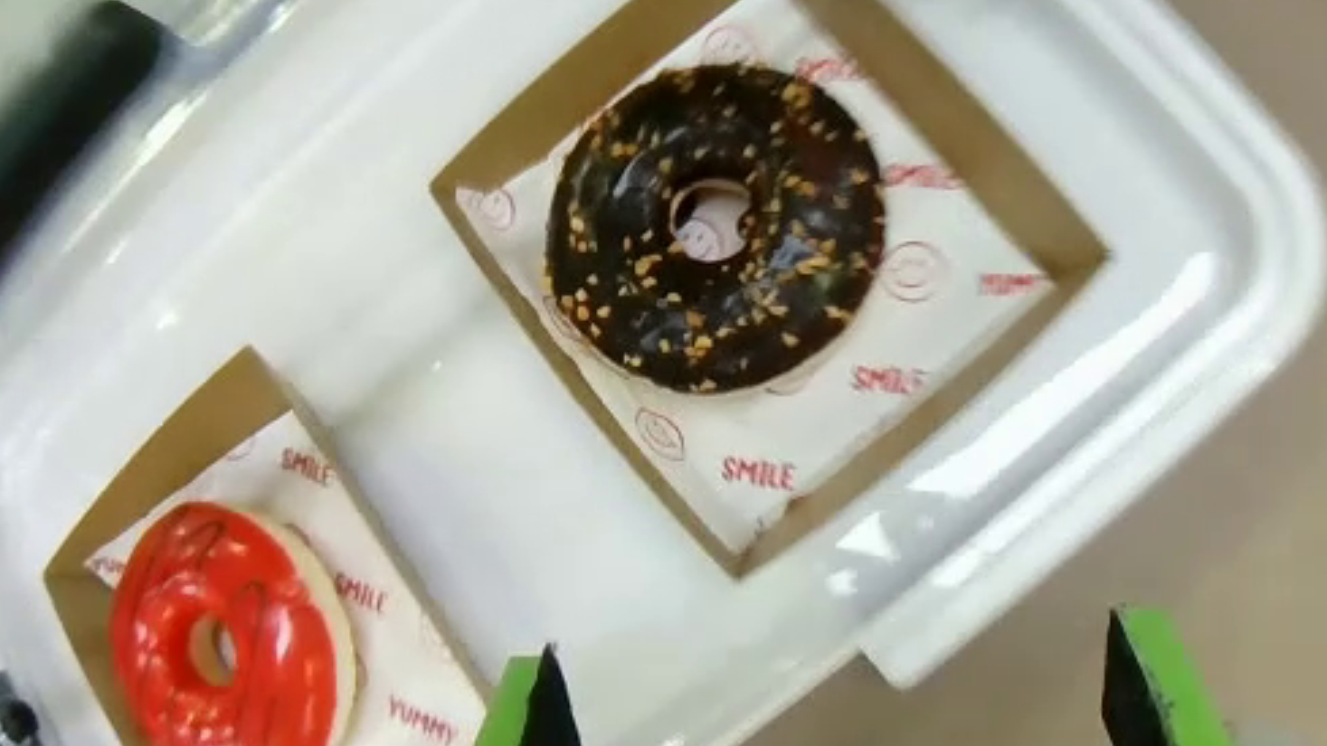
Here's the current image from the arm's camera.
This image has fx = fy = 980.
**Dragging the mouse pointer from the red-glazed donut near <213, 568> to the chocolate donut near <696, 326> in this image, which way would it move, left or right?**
Right.

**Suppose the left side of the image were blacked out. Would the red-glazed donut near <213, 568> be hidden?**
Yes.

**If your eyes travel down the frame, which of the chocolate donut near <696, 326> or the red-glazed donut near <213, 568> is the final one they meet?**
The red-glazed donut.

